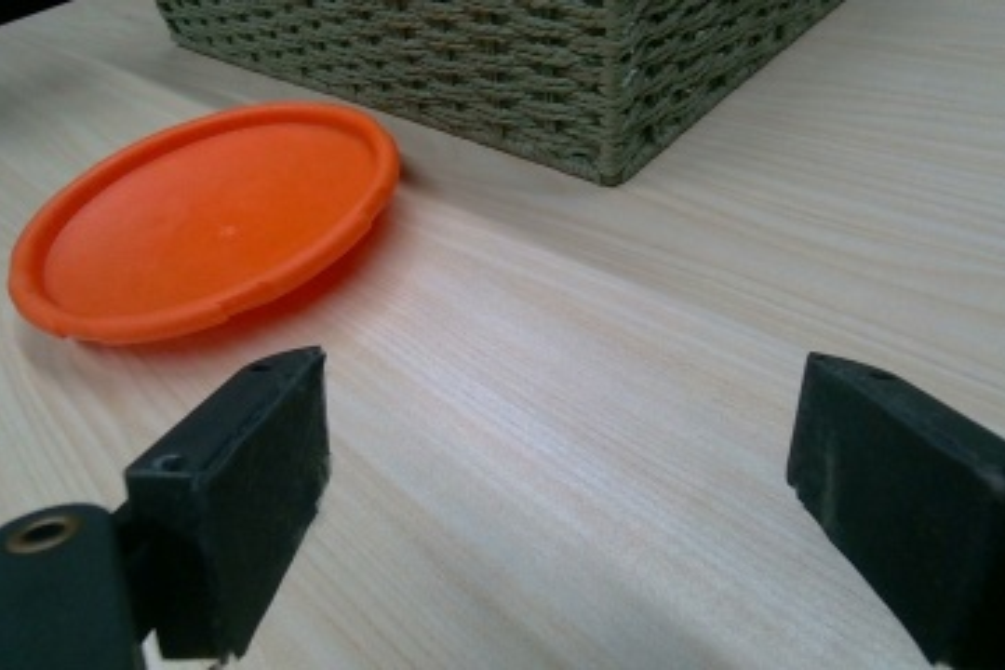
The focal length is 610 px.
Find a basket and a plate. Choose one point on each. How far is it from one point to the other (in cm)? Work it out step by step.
Basket: pixel (523, 65), depth ≈ 23.5 cm
Plate: pixel (207, 221), depth ≈ 25.7 cm
Offset across the image ≈ 14.5 cm
Depth offset = 25.7 − 23.5 = 2.2 cm
Straight-line distance = √(offset across the image² + depth offset²) = √(14.5² + 2.2²) = 14.7 cm
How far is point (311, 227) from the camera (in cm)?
24.1
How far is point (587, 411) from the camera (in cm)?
17.0
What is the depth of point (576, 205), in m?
0.237
